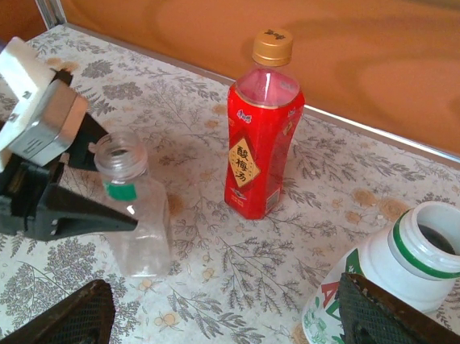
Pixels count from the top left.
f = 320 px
Comparing the gripper with the white bottle at pixel 392,272, is the gripper the one farther to the right? Return a boolean. Answer: False
What depth direction, closer to the camera or farther from it, takes the white bottle at pixel 392,272 to the red bottle at pixel 259,147? Answer: Farther.
Which side of the image would the red bottle at pixel 259,147 move toward on its way to the white bottle at pixel 392,272, the left or the right? Answer: Right.
Moving the white bottle at pixel 392,272 toward the gold cap at pixel 272,47: is that a move to the left or to the right in this view? Answer: Left.
Direction in the image for moving the gold cap at pixel 272,47 to the red bottle at pixel 259,147? Answer up or down. Answer: Down.
In this photo, would you say the red bottle at pixel 259,147 is down or up from the white bottle at pixel 392,272? Answer: Up.
